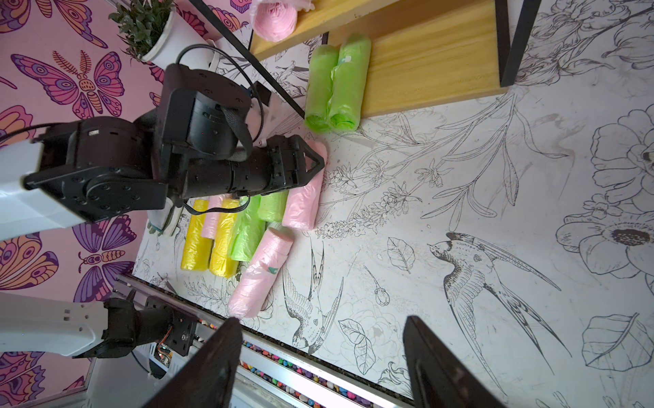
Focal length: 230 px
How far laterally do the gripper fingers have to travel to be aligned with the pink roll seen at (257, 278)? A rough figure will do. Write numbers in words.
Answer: left by four inches
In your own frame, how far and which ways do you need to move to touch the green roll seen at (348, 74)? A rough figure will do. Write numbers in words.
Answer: right by two inches, up by four inches, forward by thirteen inches
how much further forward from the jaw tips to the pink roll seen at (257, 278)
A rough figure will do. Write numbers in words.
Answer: eight inches
